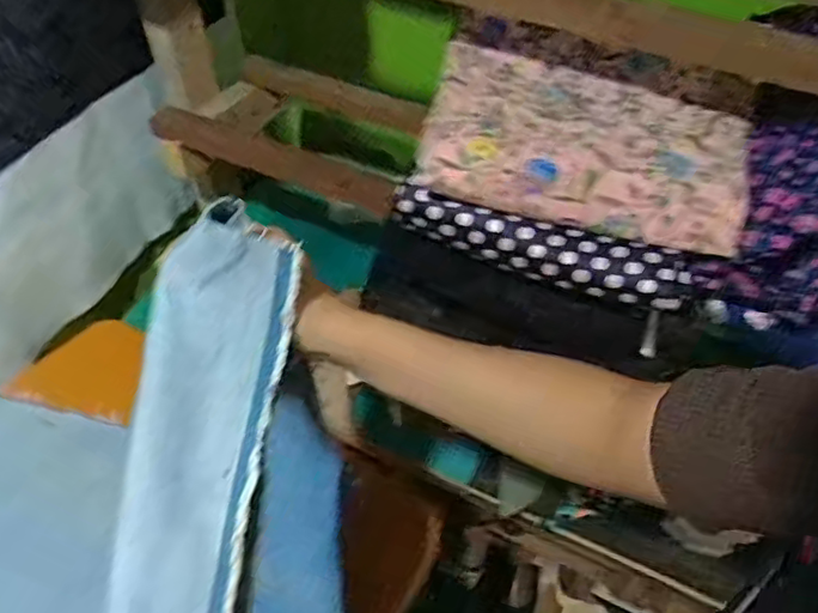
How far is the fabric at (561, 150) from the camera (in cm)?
56.6
